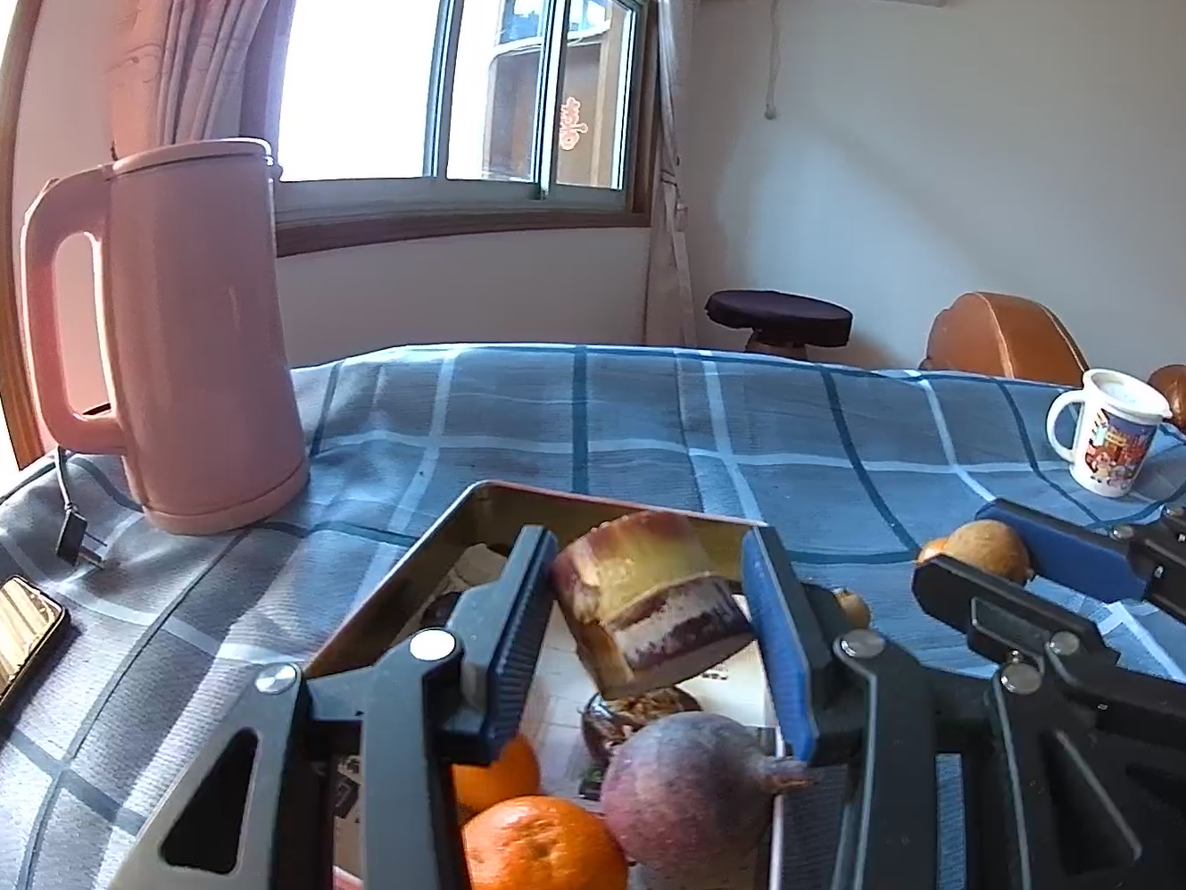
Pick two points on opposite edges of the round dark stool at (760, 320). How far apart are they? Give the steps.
Actual size: about 56.8 cm
Opposite edges: (706, 312), (849, 335)
Apparent size = sqrt((849 - 706)^2 + (335 - 312)^2) = 145 px
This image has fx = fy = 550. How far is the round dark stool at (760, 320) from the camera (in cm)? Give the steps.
Distance from the camera = focal length * actual size / apparent size = 550 * 56.8 / 145 = 215.4 cm
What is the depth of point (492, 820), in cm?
10.8
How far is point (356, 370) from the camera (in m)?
0.394
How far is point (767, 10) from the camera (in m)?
2.077
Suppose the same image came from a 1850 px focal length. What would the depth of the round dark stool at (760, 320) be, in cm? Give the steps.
Distance from the camera = focal length * actual size / apparent size = 1850 * 56.8 / 145 = 724.7 cm
